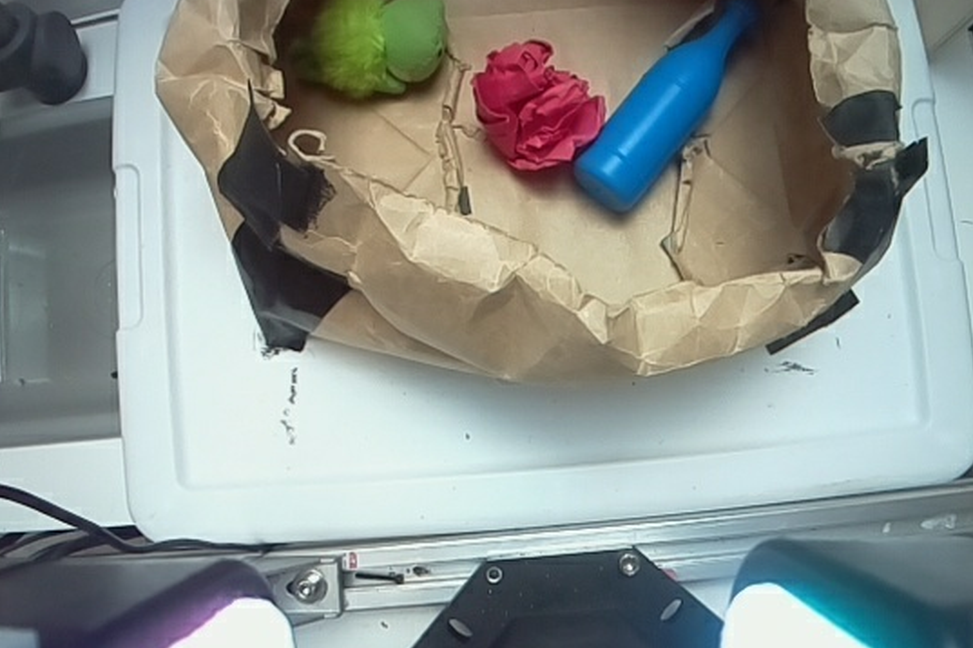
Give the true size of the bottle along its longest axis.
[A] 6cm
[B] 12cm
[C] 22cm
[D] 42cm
B
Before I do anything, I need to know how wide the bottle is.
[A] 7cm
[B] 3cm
B
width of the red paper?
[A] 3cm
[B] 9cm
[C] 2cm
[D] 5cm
D
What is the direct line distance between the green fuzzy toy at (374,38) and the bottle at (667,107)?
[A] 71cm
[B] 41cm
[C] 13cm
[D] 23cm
C
